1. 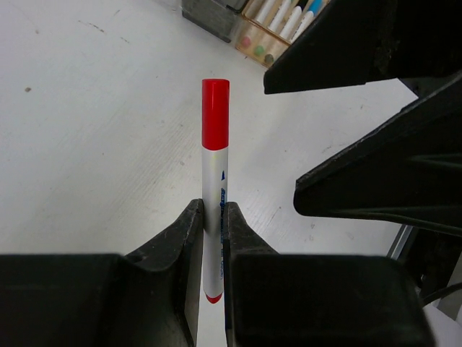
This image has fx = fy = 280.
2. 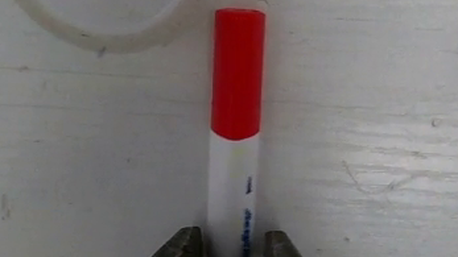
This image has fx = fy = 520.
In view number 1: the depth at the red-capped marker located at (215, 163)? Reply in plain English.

Approximately 13.3 cm.

